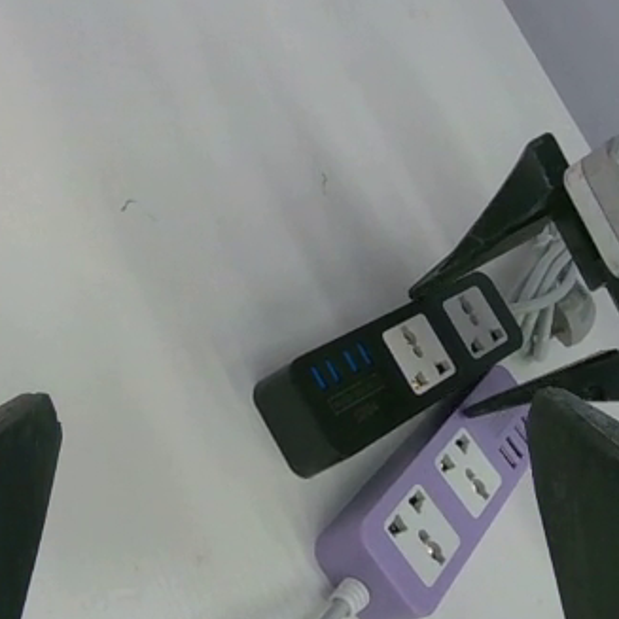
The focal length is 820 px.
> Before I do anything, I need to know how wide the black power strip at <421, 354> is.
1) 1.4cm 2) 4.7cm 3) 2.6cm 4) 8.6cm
2) 4.7cm
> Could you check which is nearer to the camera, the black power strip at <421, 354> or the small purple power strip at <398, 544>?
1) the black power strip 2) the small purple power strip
2) the small purple power strip
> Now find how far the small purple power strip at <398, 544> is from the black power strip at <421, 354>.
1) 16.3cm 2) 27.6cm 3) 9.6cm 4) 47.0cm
3) 9.6cm
